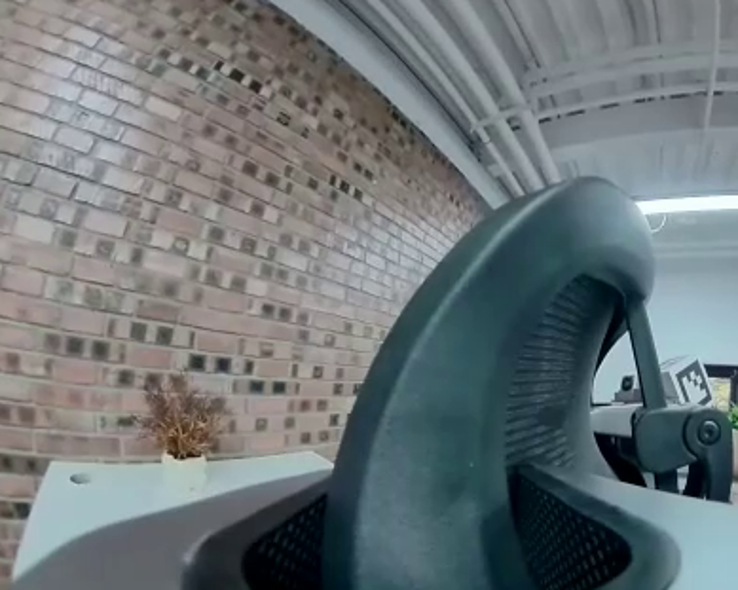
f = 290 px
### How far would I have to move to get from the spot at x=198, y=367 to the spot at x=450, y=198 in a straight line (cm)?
156.9 cm

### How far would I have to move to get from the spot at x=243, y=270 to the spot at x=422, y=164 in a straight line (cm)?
112.3 cm

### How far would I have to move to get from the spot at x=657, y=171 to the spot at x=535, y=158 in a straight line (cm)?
124.8 cm

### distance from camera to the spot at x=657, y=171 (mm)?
1675 mm

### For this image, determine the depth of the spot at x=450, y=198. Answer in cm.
170.5 cm

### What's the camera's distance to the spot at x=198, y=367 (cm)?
77.2 cm

